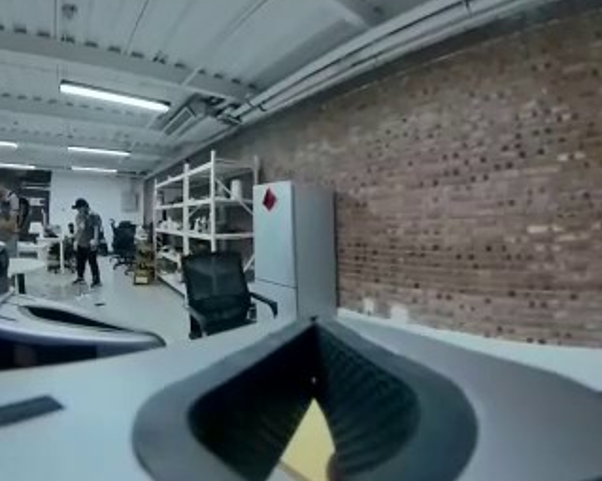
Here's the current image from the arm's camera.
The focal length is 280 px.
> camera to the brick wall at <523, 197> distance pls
Relative to the camera, the brick wall at <523, 197> sits at a depth of 142.6 cm.
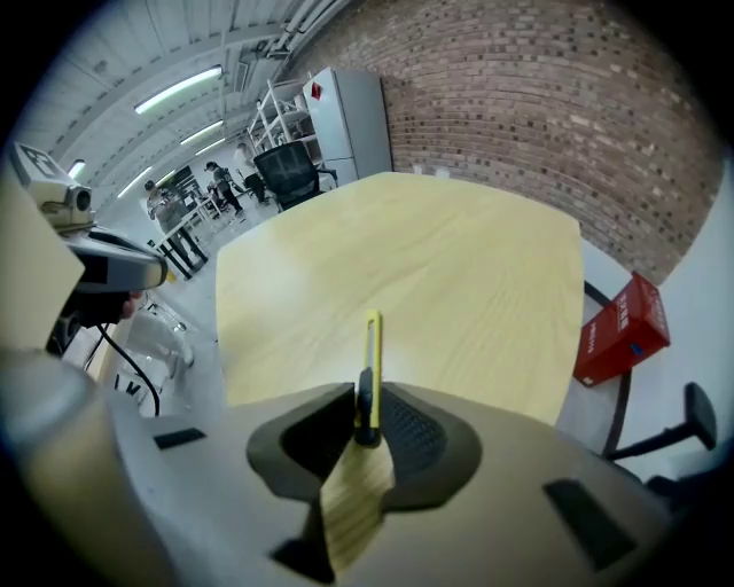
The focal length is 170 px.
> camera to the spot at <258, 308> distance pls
Relative to the camera, the spot at <258, 308> sits at a depth of 18.4 cm.
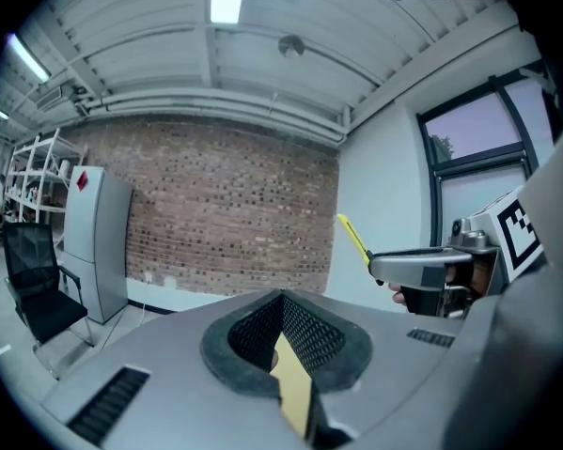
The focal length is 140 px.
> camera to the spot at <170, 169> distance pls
Relative to the camera, the spot at <170, 169> sits at a depth of 129.3 cm.
